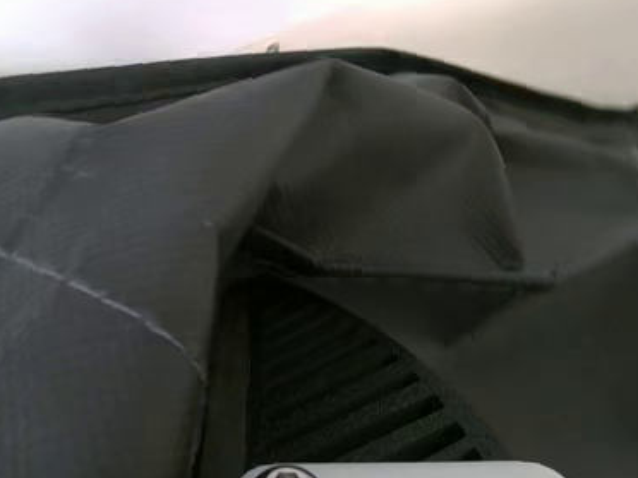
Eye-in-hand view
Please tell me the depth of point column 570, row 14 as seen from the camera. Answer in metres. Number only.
0.470
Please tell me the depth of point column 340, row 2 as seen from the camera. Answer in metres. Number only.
0.612
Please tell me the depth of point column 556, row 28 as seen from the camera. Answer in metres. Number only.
0.474
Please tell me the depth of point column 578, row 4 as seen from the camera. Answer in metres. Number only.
0.468
